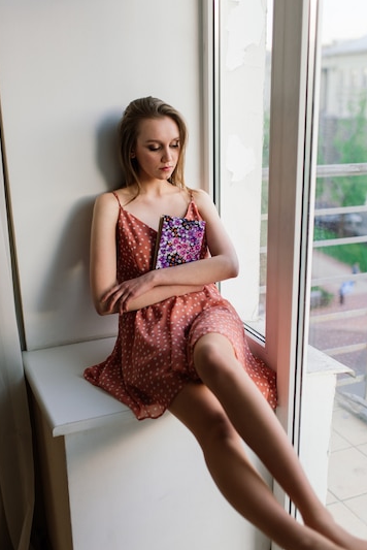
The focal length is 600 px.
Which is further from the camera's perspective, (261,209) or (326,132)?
(261,209)

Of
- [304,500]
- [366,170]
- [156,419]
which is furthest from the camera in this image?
[156,419]

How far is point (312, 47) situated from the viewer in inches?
50.9

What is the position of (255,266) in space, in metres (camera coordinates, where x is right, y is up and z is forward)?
(0.22, 0.03, 1.83)

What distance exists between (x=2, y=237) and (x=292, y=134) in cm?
75

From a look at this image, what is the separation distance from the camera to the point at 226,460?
1.10 meters

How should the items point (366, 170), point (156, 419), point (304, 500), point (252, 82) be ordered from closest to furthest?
point (304, 500)
point (366, 170)
point (156, 419)
point (252, 82)

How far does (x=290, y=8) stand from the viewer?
1304mm

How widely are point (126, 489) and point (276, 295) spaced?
0.61 metres

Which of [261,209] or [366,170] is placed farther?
[261,209]

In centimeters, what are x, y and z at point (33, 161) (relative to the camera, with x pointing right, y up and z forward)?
(-40, 30, 161)

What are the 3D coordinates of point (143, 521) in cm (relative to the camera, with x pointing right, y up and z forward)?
(-10, -62, 150)

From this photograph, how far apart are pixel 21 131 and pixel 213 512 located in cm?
112

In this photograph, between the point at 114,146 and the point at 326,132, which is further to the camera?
the point at 114,146

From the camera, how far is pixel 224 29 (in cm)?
171

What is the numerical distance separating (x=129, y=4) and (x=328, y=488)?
139cm

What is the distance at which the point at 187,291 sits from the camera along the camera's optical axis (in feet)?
5.12

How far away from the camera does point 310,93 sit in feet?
4.32

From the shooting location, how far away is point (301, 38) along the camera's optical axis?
1281mm

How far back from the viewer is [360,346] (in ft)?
4.51

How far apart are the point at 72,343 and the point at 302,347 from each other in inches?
27.1

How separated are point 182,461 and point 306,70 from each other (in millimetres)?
978

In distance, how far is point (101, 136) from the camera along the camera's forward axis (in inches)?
66.0
